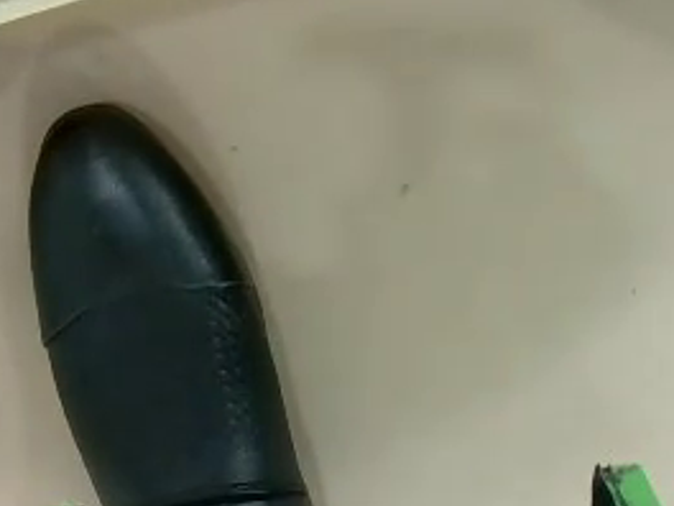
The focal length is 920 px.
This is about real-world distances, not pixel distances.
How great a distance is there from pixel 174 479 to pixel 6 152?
0.14 meters

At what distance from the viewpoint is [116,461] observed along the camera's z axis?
0.32m

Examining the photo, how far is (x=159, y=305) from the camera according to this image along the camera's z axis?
1.038ft

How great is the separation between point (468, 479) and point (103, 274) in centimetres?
19.6

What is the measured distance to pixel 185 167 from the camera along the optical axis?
12.94 inches

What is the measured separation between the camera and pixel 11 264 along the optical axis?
14.08 inches

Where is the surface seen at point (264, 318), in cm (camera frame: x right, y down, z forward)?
(-2.9, 2.6, 37.4)

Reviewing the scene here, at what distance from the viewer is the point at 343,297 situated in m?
0.37

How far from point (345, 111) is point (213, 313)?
0.299ft

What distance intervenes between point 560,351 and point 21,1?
0.27m

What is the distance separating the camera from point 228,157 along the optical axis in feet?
1.15

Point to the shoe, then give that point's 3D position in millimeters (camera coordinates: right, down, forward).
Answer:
(169, 417), at (-58, 57, 314)

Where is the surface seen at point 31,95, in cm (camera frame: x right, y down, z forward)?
(-11.5, -5.8, 33.4)

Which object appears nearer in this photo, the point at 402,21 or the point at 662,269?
the point at 402,21

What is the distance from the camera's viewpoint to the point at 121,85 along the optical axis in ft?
1.10

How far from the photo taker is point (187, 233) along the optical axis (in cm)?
31.9

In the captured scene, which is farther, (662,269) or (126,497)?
(662,269)
